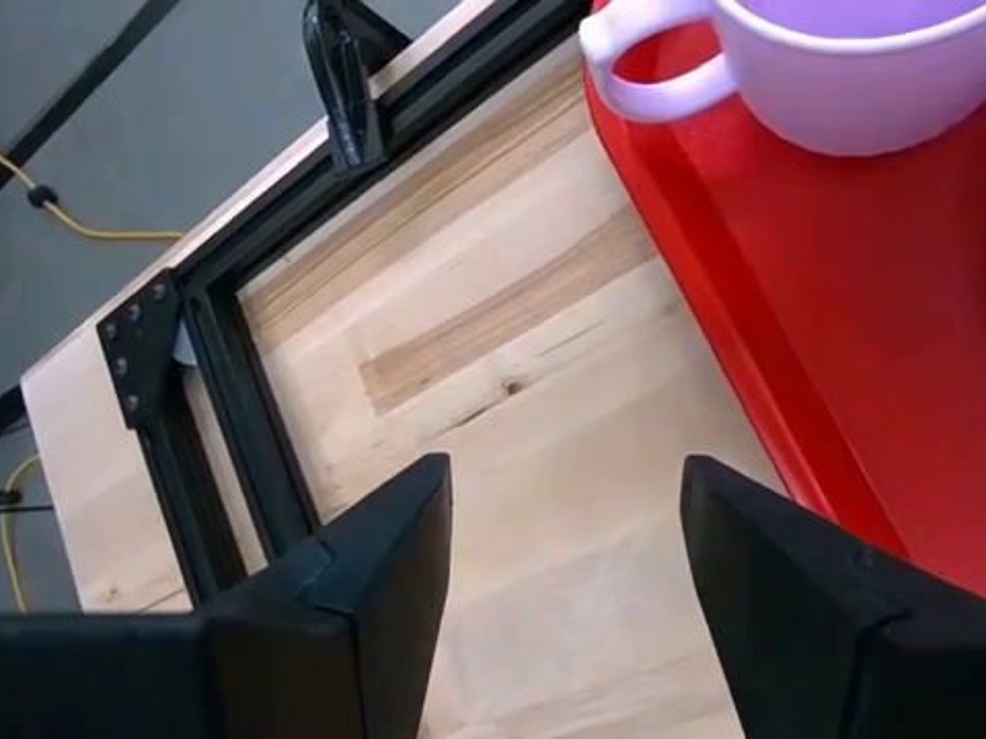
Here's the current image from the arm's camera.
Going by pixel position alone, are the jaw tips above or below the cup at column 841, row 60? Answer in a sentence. In the picture, the jaw tips are below the cup at column 841, row 60.
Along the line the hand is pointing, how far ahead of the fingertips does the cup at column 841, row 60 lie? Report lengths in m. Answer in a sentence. In the gripper's forward direction, the gap from the tips to the cup at column 841, row 60 measures 0.061 meters.
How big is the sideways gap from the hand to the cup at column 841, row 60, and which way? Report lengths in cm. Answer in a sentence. The lateral move that lines the hand up with the cup at column 841, row 60 is 6.0 centimeters right.
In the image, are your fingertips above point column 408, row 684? Yes.
